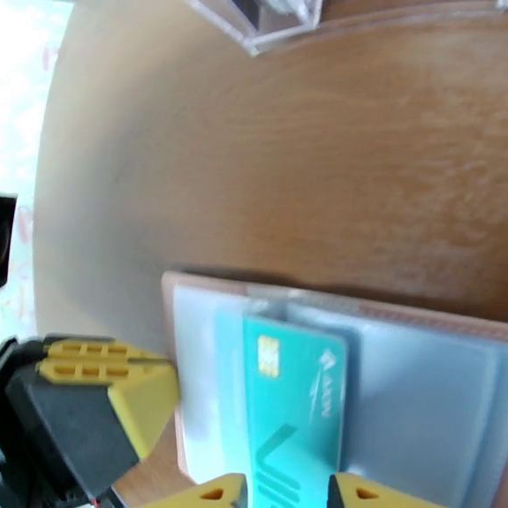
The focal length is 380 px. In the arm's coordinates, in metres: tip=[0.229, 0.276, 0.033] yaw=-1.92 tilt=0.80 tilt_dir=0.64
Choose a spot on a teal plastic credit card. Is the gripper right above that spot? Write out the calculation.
Teal plastic credit card: pixel (295, 415)
Where the gripper would land: (352, 449)
Offset right in the image ≈ -0.020 m
Offset up in the image ≈ 0.006 m
Image right, in the arm's axes = (cos(yaw), sin(yaw)) = (cos(-1.92), sin(-1.92)) = (-0.342, -0.940)
Image up, in the arm's axes = (-sin(yaw), cos(yaw)) = (0.940, -0.342)
Move = offset right × image right + offset up × image up = -0.020 × (-0.342, -0.940) + 0.006 × (0.940, -0.342) = (0.012, 0.017) m
Goal = tip + move = (0.229, 0.276) + (0.012, 0.017) = (0.241, 0.293) m
Distance to move = √(0.012² + 0.017²) = 0.021 m
Lined up (within 0.02 m)? 0.021 ≥ 0.02, so no
